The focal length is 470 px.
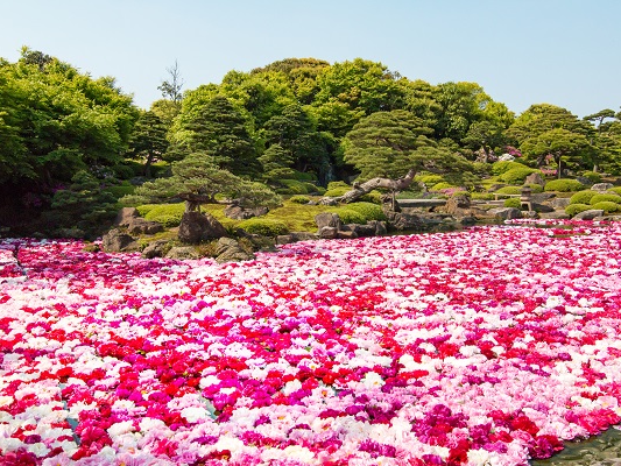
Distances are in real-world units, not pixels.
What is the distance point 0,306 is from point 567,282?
40.5 feet

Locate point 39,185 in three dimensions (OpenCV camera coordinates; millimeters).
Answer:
(-14177, -2467, 25142)

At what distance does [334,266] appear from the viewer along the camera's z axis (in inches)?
550

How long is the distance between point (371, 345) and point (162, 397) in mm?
3144

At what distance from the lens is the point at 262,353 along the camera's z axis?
690 centimetres

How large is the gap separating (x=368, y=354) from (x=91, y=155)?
79.0 ft

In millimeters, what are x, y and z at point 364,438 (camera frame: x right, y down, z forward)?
(526, 2012, 4607)

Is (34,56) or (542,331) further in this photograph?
(34,56)

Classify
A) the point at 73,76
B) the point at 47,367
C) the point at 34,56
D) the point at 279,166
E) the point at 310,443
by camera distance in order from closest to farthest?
the point at 310,443
the point at 47,367
the point at 279,166
the point at 73,76
the point at 34,56

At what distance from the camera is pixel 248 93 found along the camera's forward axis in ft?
154

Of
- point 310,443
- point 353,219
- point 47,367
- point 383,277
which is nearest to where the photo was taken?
point 310,443

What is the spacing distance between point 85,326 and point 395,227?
19152mm

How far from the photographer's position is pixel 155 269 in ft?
44.9

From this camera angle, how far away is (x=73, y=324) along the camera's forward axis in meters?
8.36

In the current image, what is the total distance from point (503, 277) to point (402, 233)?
11923 mm

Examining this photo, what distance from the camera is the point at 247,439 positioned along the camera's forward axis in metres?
4.58

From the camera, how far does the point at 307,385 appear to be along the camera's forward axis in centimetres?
577

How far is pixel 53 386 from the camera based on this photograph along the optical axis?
579cm

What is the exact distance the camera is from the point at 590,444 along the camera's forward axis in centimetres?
474

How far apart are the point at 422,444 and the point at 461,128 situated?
199 feet

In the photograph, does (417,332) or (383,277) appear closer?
(417,332)

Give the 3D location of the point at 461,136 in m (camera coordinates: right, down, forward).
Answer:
(19.56, -12.40, 60.36)

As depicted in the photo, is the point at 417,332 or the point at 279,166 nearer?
the point at 417,332
